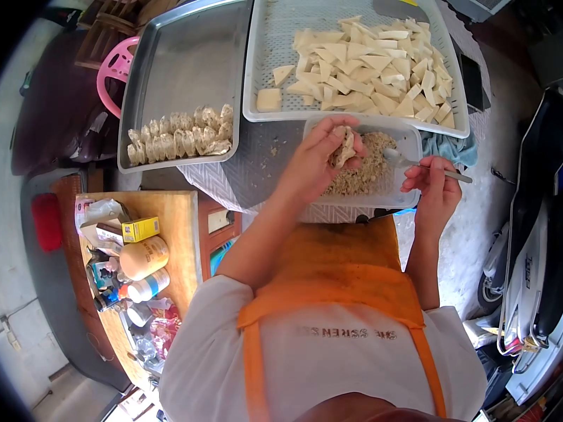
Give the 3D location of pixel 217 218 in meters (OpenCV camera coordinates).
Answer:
(-0.271, 0.029, 0.881)

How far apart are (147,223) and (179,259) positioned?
0.514 ft

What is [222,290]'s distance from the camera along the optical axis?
0.968 feet

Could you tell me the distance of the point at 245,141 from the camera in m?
0.415

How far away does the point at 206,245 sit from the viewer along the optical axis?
73.0cm

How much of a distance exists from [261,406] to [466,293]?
1.579 meters

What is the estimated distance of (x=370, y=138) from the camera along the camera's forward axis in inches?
14.34

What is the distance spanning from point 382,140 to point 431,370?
0.374 meters

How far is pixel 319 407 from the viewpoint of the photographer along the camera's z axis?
113 mm

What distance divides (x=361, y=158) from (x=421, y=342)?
1.043ft

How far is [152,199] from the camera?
62.0 centimetres

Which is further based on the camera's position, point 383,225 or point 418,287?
point 383,225

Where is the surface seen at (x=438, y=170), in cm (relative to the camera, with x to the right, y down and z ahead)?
(20.5, -5.7, 22.6)

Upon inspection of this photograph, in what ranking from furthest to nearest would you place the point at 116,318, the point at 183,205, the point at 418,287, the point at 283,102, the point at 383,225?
the point at 116,318, the point at 183,205, the point at 383,225, the point at 283,102, the point at 418,287

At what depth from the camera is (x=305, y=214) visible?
16.83 inches

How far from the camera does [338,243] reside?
0.405 metres

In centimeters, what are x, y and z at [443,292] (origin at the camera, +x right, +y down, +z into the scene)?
(104.4, 52.0, 103.9)

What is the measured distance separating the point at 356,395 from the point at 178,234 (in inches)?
25.17

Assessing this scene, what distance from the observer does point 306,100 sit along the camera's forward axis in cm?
38.3

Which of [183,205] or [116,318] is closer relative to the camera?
[183,205]

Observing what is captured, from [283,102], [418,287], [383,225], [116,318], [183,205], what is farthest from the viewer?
[116,318]

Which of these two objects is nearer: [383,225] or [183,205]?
[383,225]

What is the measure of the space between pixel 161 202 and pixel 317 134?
55.4 cm
